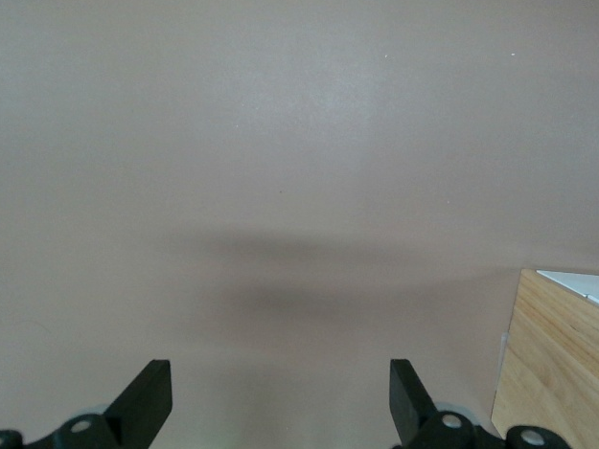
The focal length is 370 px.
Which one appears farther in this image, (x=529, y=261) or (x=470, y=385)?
(x=470, y=385)

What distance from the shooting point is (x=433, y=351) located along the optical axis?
0.563 metres

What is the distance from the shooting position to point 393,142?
19.73 inches

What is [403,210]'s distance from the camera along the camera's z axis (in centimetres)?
51.9

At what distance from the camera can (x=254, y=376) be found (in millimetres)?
583

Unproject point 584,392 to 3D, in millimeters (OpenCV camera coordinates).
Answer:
(318, 189, 406)

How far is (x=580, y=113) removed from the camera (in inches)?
19.06

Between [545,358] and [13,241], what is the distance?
76.1 centimetres

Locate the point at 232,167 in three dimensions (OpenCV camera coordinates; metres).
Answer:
(-0.093, -0.080, 0.517)

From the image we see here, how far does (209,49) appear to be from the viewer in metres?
0.487

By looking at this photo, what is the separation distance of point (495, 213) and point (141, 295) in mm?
530

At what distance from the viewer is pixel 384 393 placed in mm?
581

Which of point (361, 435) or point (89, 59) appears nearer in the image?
point (89, 59)

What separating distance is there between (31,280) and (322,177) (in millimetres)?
466

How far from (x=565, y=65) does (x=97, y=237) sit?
68.4cm

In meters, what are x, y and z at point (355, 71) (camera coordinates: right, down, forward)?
(0.073, -0.201, 0.485)

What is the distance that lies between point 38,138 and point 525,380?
0.761 m

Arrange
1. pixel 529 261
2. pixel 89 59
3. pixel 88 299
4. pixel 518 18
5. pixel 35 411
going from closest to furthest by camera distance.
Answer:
pixel 518 18 → pixel 89 59 → pixel 529 261 → pixel 88 299 → pixel 35 411

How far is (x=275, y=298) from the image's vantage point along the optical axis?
55.4 centimetres

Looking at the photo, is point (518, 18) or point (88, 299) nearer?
point (518, 18)

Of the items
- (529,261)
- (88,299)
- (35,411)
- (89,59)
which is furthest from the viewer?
(35,411)

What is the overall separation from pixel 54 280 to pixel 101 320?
0.301 feet

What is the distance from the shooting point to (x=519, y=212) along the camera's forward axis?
1.686ft
